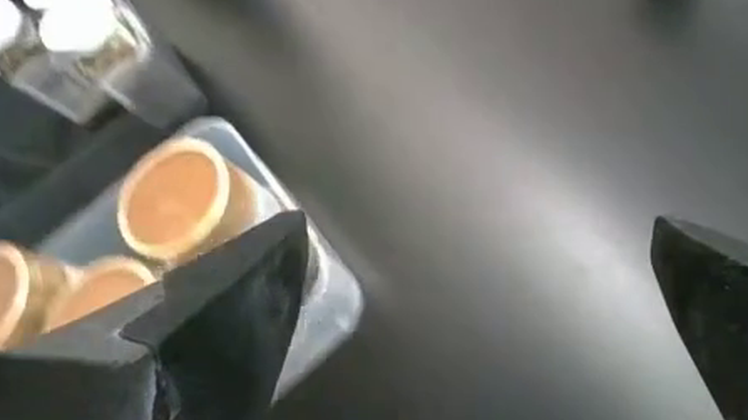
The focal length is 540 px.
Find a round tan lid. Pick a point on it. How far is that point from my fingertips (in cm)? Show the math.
Where the fingertips would meet: pixel (491, 234), depth ≈ 10.9 cm
Round tan lid: pixel (117, 275), depth ≈ 24.7 cm
Ahead = object depth − fingertip depth = 24.7 − 10.9 = 13.8 cm
Right of the fingertips ≈ -15.8 cm
Down from the fingertips ≈ 4.3 cm
Distance = √(ahead² + right² + down²) = √(13.8² + (-15.8)² + 4.3²) = 21.4 cm
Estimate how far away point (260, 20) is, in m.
0.466
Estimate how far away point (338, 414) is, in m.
0.311
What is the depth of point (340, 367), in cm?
32.2
